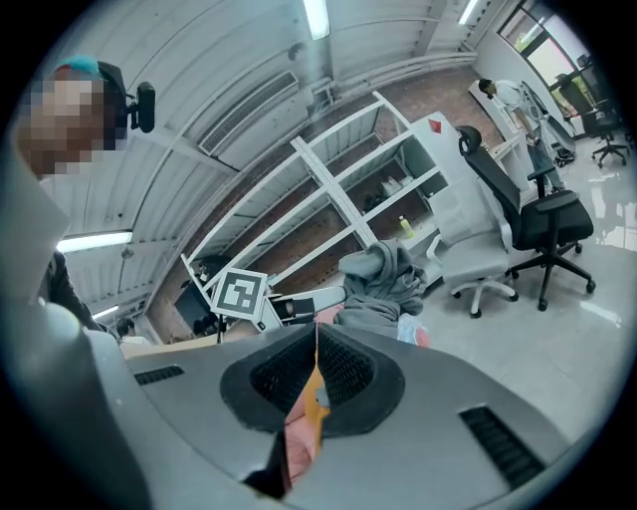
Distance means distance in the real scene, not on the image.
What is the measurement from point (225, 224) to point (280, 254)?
30.70 inches

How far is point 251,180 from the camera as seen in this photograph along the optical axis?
6.126 ft

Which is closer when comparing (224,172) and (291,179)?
(291,179)

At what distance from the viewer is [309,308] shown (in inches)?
7.96

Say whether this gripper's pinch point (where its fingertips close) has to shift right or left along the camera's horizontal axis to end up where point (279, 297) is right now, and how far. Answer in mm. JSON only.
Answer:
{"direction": "left", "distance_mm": 49}

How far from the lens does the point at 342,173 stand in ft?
3.828

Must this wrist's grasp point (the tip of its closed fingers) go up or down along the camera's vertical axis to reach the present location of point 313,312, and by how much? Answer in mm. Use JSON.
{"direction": "down", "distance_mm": 30}

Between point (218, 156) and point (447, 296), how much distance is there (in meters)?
2.683

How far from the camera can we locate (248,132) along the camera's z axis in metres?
1.272

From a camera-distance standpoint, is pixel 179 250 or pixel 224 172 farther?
pixel 179 250

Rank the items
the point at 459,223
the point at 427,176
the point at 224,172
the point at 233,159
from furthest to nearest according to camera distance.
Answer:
1. the point at 224,172
2. the point at 233,159
3. the point at 427,176
4. the point at 459,223

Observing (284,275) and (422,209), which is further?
(422,209)

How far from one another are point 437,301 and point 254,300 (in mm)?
1527

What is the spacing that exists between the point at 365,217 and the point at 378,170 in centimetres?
89.2

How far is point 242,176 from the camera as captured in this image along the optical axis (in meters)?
1.810

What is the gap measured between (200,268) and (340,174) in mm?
1768

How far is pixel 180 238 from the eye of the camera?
2.005m

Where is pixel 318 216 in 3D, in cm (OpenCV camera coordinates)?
(-1.1, -44.5, 181.7)

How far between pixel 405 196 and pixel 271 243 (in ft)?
5.815

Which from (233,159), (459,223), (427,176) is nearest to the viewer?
(459,223)

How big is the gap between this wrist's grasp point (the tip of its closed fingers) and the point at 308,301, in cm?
10.0

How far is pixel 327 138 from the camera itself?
3.894ft

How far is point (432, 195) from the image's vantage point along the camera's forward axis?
1.131 m

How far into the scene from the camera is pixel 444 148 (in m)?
1.016

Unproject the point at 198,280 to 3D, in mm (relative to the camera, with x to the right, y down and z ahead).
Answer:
(-1471, 334, 1524)

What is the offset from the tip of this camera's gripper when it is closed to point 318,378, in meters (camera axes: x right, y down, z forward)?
(0.001, 0.344, 0.291)

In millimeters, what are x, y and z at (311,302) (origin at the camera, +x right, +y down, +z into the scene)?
(-12, 70, 206)
